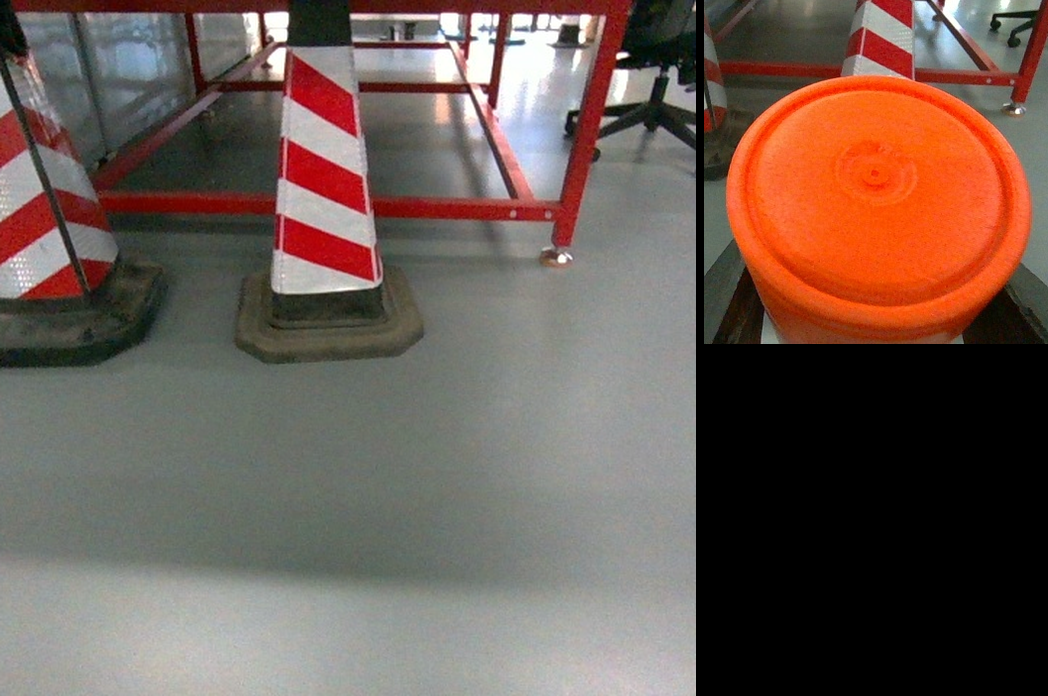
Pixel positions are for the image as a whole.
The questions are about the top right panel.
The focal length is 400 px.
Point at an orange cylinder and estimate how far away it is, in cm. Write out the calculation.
Location: (878, 212)
Edge pixels: (730, 223), (1030, 223)
Apparent size = 1030 − 730 = 300 px
Actual size ≈ 4.7 cm
Depth = focal length × actual size ÷ apparent size = 400 × 4.7 ÷ 300 = 6.3 cm
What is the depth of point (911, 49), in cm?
101.8
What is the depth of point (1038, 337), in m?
0.064
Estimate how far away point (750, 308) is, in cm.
7.7
